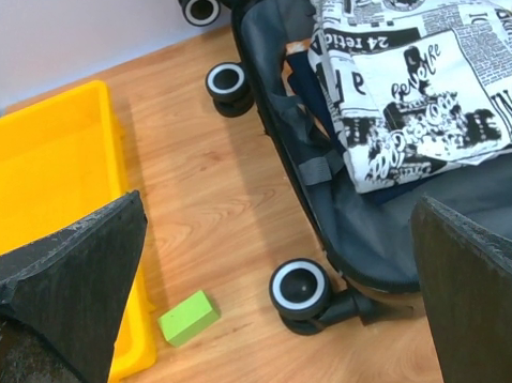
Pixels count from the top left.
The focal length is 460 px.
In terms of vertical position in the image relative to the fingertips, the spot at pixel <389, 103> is further up.
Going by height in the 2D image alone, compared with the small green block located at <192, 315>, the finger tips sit higher.
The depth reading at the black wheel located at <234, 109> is 58.6 centimetres.
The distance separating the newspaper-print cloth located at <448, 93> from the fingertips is 33.0 centimetres.
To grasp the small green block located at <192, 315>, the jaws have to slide left.
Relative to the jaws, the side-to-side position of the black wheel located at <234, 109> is 6.0 centimetres left.
